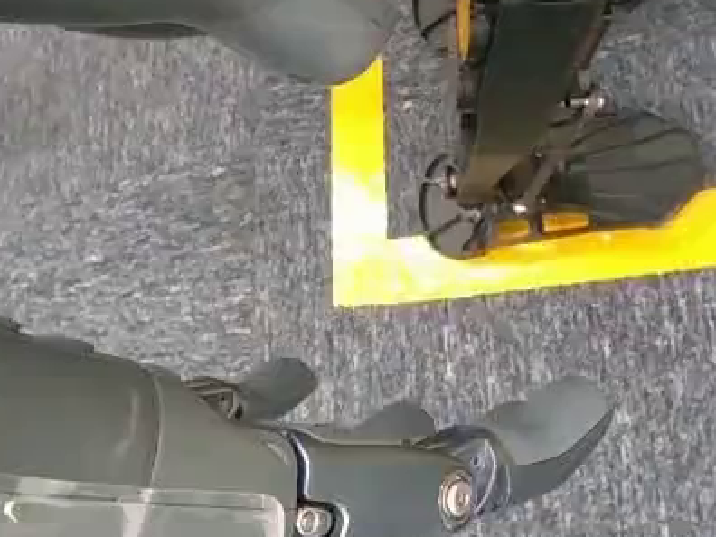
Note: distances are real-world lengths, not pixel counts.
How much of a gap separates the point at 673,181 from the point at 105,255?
2.211ft

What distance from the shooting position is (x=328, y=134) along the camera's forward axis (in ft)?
2.743

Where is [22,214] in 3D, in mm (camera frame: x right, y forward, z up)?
(-453, 1079, 75)

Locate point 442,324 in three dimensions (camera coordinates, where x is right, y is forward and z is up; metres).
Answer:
(0.079, 0.734, -0.051)

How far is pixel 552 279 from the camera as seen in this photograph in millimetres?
684

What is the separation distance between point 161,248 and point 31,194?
26.5 cm

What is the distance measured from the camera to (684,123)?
2.108 feet

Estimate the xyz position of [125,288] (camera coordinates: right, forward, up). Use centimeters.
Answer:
(-27.7, 95.6, -2.2)

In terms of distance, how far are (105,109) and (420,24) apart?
466 mm

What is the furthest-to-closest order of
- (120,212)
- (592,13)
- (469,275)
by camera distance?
(120,212) → (469,275) → (592,13)

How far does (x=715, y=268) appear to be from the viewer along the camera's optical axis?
61.6cm

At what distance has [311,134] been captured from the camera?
2.781 ft

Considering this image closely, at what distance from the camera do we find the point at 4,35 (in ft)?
3.845

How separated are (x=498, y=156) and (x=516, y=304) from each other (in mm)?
209

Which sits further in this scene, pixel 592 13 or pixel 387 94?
pixel 387 94

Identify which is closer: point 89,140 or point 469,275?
point 469,275

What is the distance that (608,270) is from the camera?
2.162ft

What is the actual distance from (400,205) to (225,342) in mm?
250

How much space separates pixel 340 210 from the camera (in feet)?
2.663

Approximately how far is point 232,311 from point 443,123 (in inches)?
12.15

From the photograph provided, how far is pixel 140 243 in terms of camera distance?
956 mm

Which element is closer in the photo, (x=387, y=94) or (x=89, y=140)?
(x=387, y=94)

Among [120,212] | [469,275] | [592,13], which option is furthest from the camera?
[120,212]
